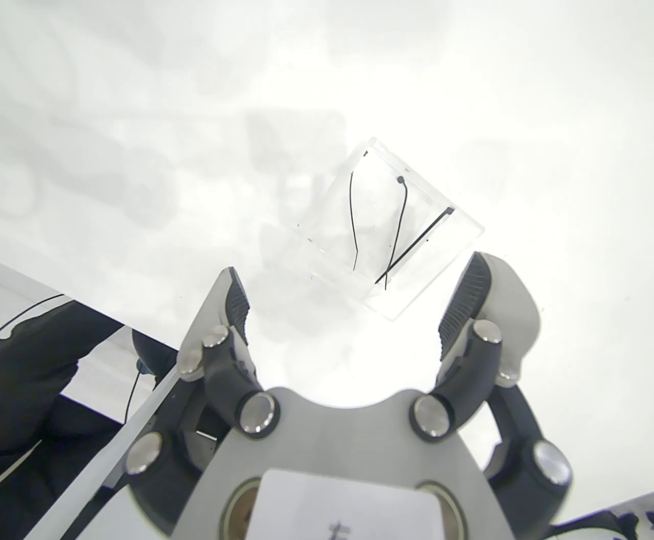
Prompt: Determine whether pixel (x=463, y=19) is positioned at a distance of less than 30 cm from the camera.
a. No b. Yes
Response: b

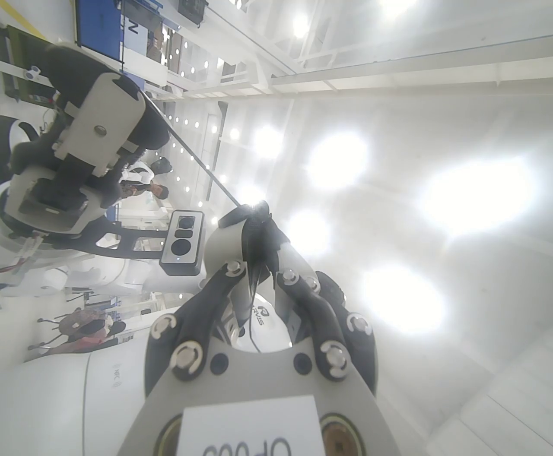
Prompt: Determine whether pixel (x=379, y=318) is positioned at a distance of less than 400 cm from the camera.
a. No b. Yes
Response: b

